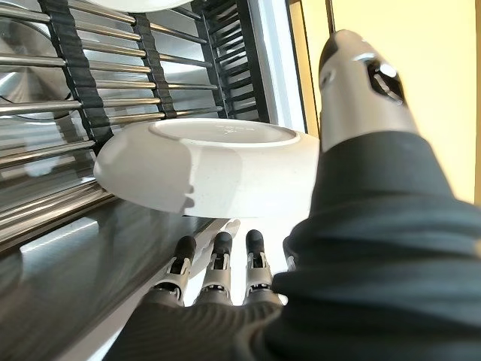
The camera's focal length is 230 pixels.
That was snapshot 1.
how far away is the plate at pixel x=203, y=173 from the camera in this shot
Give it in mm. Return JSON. {"answer_mm": 107}
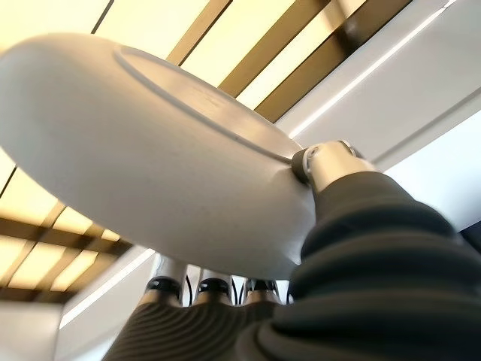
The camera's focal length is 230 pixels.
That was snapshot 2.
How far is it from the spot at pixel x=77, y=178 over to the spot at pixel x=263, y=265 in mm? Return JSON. {"answer_mm": 75}
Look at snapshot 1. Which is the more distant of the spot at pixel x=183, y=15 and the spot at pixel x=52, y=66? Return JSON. {"answer": "spot at pixel x=183, y=15"}
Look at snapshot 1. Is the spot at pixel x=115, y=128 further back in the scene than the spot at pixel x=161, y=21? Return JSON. {"answer": false}
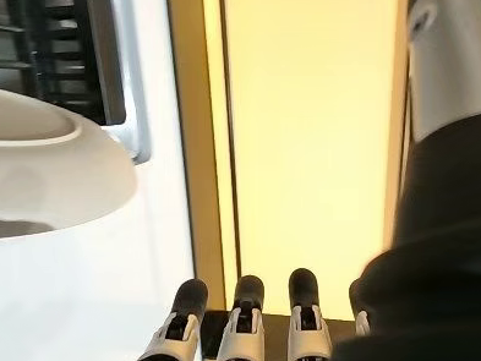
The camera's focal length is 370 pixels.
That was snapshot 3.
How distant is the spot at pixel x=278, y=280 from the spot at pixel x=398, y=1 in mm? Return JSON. {"answer_mm": 372}
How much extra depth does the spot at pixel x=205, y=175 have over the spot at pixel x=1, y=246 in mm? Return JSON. {"answer_mm": 233}
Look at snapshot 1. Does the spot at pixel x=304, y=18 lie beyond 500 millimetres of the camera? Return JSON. {"answer": false}
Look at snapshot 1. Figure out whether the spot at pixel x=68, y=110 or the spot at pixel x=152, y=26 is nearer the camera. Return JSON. {"answer": "spot at pixel x=68, y=110"}
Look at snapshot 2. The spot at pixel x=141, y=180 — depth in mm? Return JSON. {"answer_mm": 81}
